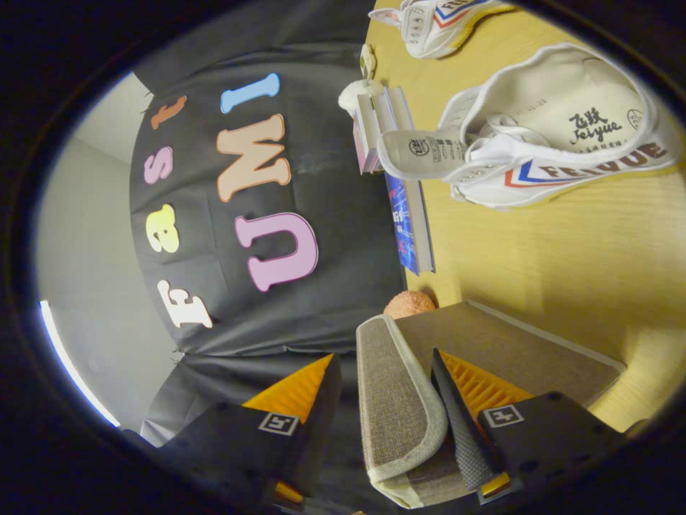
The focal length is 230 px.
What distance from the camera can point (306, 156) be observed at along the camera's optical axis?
0.82m

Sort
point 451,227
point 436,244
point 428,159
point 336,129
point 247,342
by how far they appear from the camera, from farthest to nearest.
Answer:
point 247,342, point 336,129, point 436,244, point 451,227, point 428,159

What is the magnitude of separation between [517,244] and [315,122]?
0.91 m

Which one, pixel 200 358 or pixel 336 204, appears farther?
pixel 200 358

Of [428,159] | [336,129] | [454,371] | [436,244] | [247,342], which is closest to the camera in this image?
[454,371]

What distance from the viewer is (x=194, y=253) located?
36.40 inches

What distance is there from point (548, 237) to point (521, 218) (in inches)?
1.58

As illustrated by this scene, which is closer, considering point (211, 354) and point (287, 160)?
point (287, 160)

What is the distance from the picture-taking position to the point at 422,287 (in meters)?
0.60

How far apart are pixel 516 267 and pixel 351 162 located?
0.78 metres

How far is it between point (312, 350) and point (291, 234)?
561 mm

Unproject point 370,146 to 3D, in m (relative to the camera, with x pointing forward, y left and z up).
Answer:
(0.413, -0.045, 0.250)

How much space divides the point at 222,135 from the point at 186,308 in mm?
948

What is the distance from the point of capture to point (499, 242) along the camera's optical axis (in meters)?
0.21

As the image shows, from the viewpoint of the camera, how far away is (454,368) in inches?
3.99

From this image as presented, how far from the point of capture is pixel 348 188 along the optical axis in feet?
2.76

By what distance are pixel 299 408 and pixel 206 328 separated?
1.19 meters

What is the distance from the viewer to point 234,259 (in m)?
0.92

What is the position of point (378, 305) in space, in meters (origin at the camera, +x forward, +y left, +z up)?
(0.915, -0.138, -0.219)

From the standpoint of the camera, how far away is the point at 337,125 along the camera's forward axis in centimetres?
79.1

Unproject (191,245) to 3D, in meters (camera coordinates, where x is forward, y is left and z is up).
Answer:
(0.918, 0.702, 0.068)

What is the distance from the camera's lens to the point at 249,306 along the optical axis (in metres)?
0.96
